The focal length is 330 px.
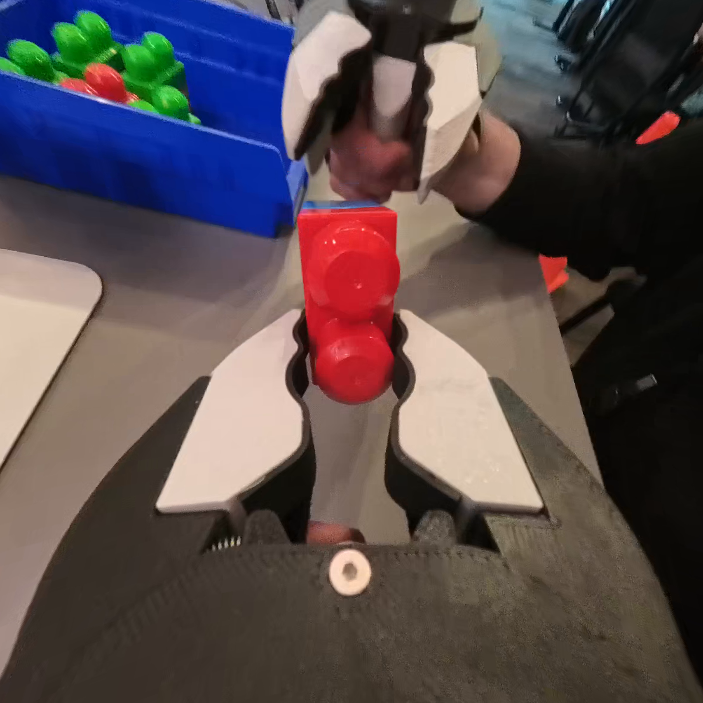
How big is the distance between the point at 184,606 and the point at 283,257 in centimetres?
30.7

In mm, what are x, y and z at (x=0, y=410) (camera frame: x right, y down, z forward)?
(-221, 37, 212)

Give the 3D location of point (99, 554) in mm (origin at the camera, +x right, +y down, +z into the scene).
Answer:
(-41, 33, 56)

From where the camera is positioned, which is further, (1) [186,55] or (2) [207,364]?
(1) [186,55]

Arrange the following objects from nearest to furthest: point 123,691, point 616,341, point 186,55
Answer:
point 123,691 → point 616,341 → point 186,55

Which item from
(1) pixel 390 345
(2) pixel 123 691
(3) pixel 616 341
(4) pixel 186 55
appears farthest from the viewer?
(4) pixel 186 55

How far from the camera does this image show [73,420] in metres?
0.22

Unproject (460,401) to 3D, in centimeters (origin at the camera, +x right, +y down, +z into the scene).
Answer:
(2.8, 1.3, 8.5)

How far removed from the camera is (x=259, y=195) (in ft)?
0.92

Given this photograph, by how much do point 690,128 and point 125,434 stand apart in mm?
516

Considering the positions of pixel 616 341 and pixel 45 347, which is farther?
pixel 616 341

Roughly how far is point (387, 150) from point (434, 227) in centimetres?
20.0

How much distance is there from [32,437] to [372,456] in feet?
0.73

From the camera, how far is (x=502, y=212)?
0.33 metres

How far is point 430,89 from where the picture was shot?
0.14 meters

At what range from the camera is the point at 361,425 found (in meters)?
0.26

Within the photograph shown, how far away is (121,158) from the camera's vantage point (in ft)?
0.86

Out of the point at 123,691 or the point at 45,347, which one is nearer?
the point at 123,691

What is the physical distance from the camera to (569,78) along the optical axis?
2.99 m

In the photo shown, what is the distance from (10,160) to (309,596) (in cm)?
41.8

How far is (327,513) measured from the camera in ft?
0.75

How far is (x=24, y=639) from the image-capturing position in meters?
0.05

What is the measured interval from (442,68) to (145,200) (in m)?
0.28
